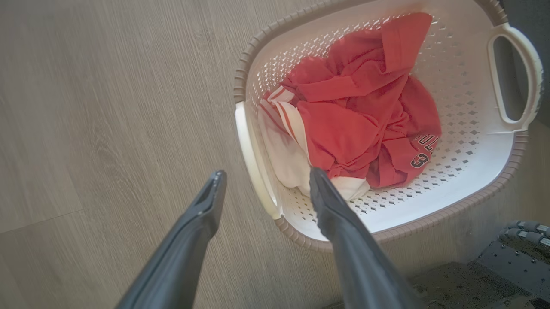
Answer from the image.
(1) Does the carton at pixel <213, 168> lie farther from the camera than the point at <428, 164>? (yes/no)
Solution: I'd need a view that shows the carton, and this one doesn't.
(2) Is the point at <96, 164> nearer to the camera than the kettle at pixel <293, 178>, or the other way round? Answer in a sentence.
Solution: The camera can't see the kettle from here.
